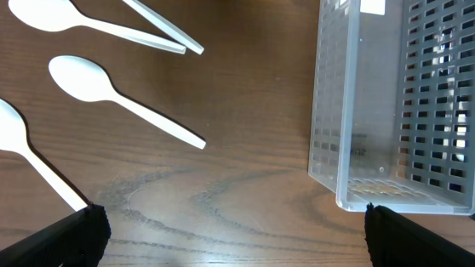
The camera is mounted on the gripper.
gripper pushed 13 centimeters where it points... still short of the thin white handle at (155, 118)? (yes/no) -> Yes.
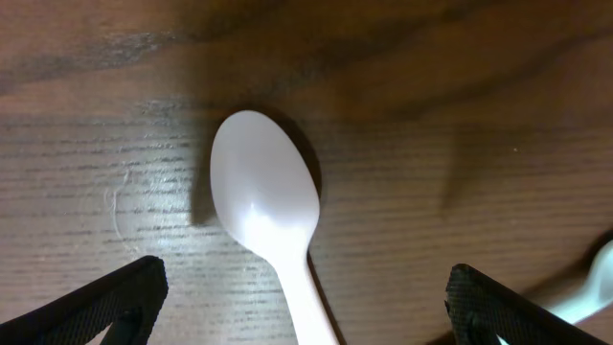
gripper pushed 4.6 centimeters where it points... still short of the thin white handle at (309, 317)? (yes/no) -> No.
